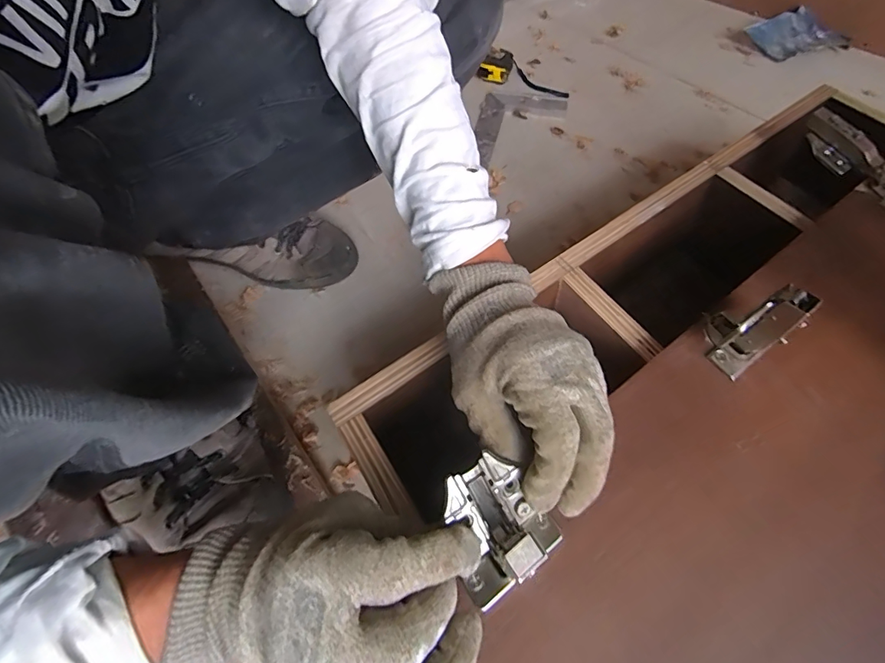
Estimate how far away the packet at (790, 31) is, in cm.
86.0
